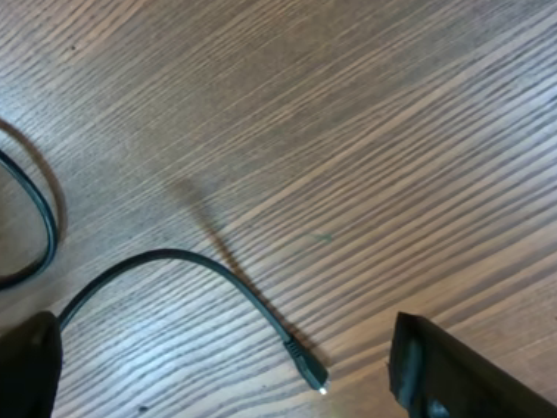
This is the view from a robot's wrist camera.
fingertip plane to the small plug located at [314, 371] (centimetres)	15.6
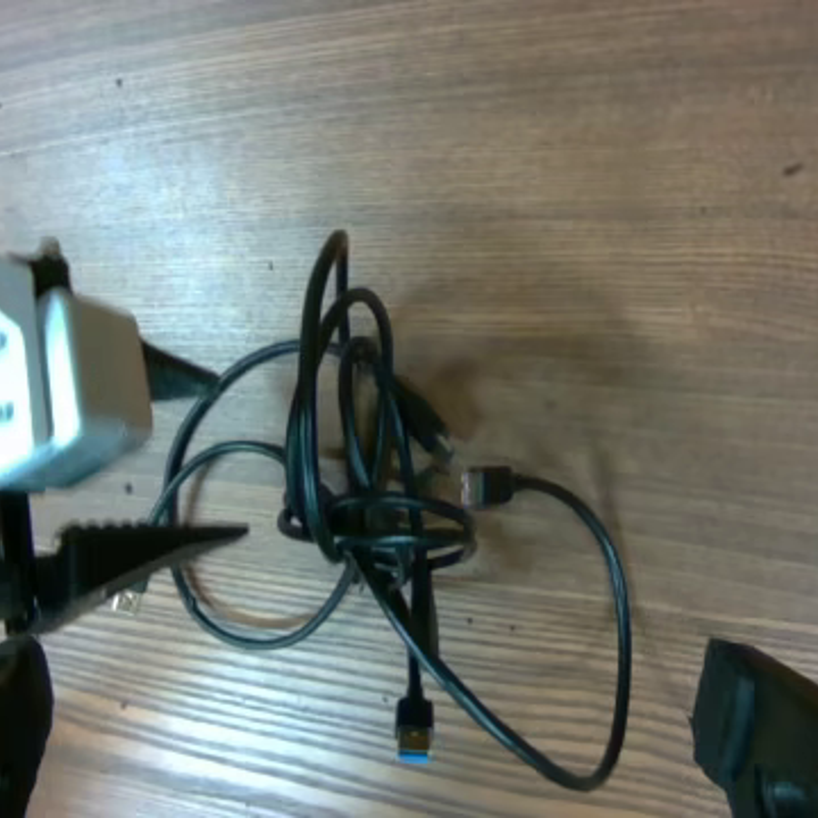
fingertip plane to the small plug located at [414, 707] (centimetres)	14.1
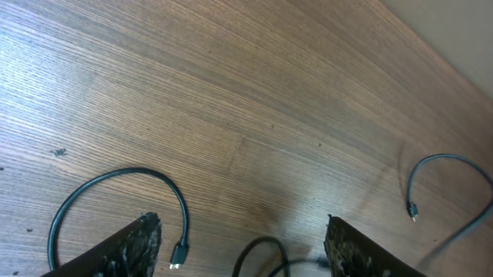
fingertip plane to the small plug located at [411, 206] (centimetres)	26.5
